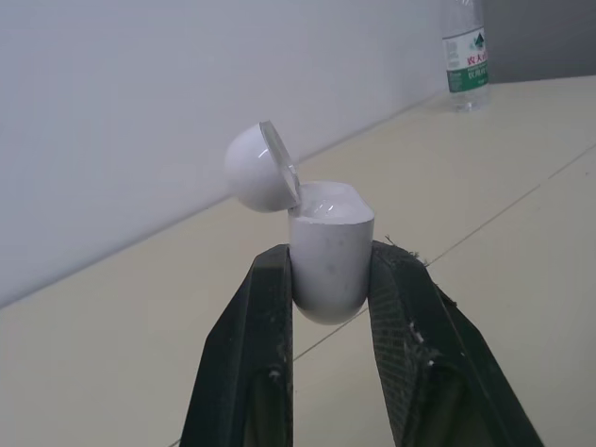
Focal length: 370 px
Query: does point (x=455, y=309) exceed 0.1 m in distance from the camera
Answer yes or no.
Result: no
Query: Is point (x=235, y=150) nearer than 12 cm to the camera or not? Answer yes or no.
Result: yes
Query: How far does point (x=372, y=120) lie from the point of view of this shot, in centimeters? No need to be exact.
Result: 78 cm
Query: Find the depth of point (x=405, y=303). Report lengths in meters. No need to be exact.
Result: 0.07 m
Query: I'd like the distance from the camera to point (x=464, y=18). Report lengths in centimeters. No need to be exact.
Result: 62 cm
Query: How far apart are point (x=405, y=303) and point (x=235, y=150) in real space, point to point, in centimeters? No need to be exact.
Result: 5 cm
